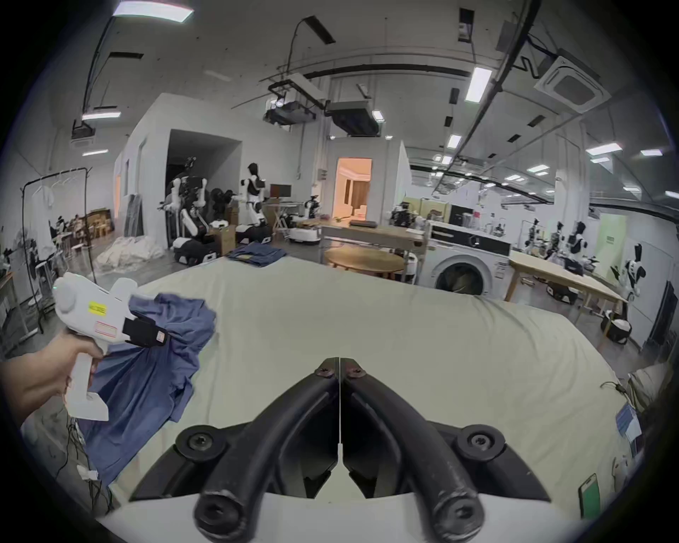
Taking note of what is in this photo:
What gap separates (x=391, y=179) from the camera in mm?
5506

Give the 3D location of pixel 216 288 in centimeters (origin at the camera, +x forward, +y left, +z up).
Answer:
(64.5, 45.0, -6.2)

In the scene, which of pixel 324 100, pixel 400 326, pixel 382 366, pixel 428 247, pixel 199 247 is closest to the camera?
pixel 382 366

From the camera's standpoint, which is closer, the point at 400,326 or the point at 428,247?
the point at 400,326

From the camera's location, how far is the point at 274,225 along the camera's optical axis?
4.43 m

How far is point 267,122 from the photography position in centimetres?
449.7

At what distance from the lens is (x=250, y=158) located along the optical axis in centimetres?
415.8

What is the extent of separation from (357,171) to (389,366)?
6.50 m

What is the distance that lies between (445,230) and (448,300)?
1.810ft

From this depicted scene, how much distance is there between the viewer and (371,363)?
41.8 centimetres

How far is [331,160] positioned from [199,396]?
265.35 inches

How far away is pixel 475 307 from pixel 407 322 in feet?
1.24

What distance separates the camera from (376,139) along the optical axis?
17.194ft

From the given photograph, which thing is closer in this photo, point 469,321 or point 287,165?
point 469,321

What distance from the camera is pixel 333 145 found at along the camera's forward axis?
18.515ft

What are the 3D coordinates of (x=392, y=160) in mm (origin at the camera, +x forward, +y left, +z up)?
(5331, -1580, 3356)

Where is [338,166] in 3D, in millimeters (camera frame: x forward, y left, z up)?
(5870, 41, 3373)

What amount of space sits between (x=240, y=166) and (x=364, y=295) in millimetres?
4827

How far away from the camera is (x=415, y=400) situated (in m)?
0.32

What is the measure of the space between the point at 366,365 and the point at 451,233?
1039mm

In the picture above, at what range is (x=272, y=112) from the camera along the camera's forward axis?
13.632ft

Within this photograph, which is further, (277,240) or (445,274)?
(277,240)

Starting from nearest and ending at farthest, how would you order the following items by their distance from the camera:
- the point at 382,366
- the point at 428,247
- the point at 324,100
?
the point at 382,366 < the point at 428,247 < the point at 324,100
